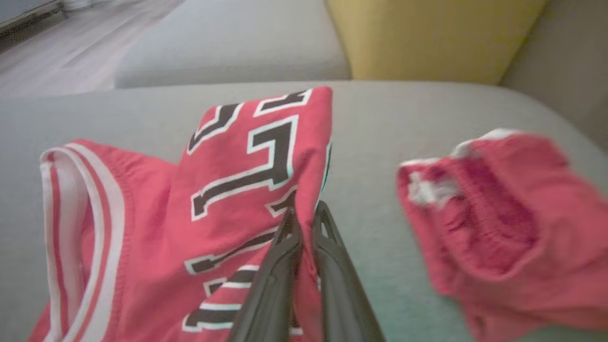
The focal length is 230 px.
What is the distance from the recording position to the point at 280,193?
0.094 m

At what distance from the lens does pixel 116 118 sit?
0.294 meters

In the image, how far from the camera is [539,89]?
16.33 inches

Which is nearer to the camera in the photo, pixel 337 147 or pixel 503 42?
pixel 337 147

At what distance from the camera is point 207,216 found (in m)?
0.101

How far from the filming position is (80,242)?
0.446 ft

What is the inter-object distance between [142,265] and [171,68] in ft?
1.753

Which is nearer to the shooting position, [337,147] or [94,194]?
[94,194]

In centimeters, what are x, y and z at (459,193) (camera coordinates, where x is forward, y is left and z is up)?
(18.2, -12.2, -0.2)

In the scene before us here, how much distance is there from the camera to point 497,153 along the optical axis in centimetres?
15.6

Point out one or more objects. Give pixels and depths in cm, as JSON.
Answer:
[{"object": "garment", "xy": [157, 213], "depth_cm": 12.5}]

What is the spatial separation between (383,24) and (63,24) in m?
3.036

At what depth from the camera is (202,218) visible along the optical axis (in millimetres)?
103

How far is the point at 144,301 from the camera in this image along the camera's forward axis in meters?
0.105

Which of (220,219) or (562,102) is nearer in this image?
(220,219)

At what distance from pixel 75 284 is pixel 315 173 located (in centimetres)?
15.6

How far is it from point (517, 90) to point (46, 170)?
695mm

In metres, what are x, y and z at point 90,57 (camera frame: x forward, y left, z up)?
(1.414, 1.366, 0.847)
